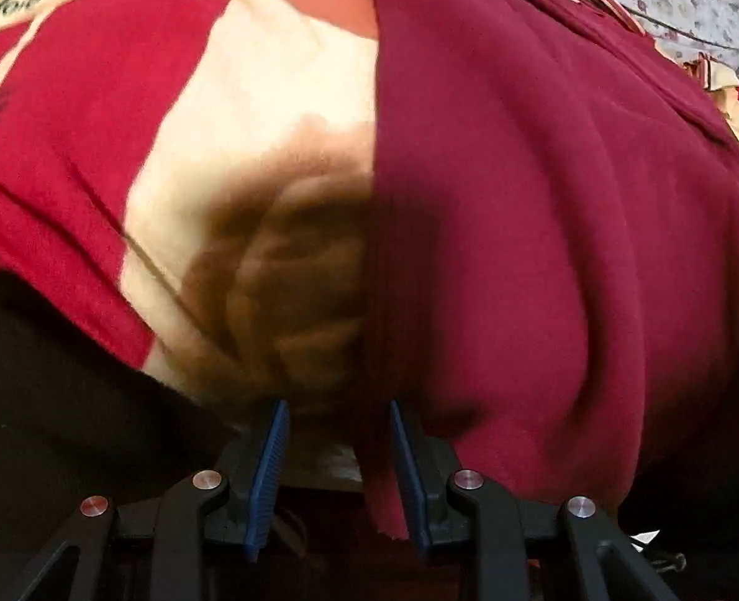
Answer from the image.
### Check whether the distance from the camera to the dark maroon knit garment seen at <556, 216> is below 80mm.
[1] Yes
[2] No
2

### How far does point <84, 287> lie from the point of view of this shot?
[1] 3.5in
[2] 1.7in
1

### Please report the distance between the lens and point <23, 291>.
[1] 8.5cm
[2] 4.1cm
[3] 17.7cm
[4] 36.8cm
1

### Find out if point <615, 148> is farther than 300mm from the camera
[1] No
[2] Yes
1

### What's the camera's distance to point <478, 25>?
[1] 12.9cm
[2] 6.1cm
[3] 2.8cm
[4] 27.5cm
1

